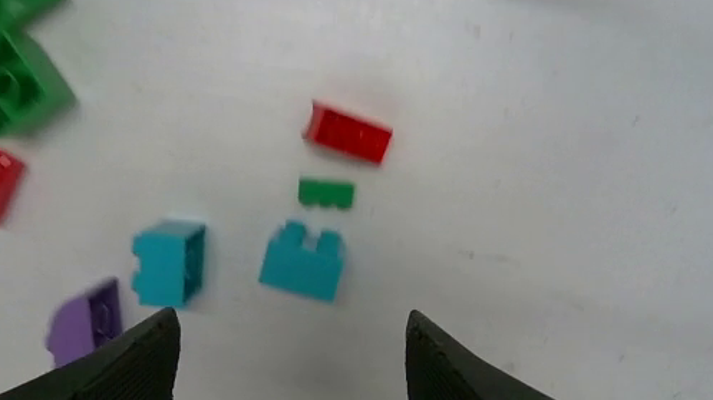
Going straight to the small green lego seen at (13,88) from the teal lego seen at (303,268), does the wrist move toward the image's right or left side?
Left.
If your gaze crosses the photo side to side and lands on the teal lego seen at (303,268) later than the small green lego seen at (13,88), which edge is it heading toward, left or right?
Right.
